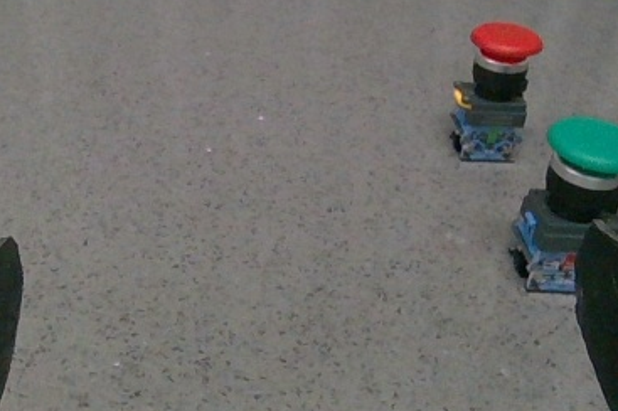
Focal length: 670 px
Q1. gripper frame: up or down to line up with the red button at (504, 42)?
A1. down

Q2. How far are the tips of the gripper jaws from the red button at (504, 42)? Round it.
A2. about 30 centimeters

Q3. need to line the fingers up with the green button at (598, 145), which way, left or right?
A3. right

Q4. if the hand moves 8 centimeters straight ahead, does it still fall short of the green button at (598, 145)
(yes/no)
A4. yes

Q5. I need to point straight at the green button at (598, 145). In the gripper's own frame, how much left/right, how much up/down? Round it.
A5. 15 centimeters to the right; 8 centimeters down

